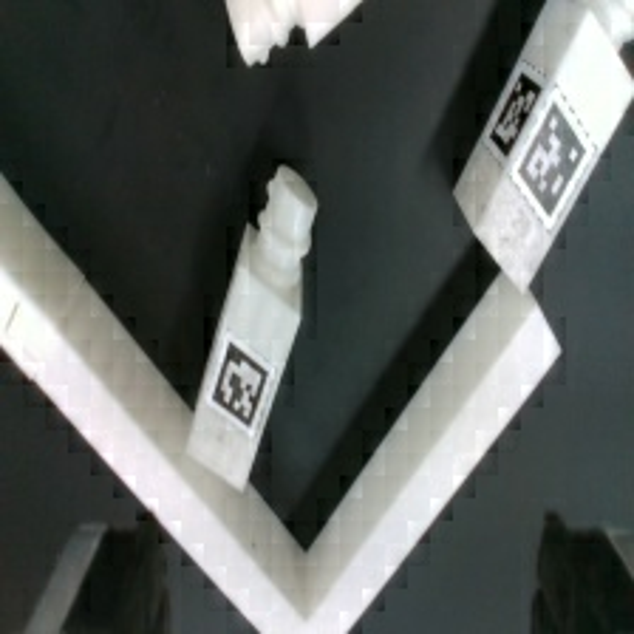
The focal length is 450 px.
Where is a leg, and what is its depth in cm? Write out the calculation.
Position in the image: (250, 312)
Edges: (223, 316), (293, 336)
Size in the image = √((293 − 223)² + (336 − 316)²) = 73 px
Physical size ≈ 3.1 cm
Depth = focal length × physical size ÷ size in the image = 450 × 3.1 ÷ 73 = 19.1 cm
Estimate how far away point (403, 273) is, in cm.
22.5
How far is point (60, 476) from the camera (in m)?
0.250
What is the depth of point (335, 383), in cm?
24.0
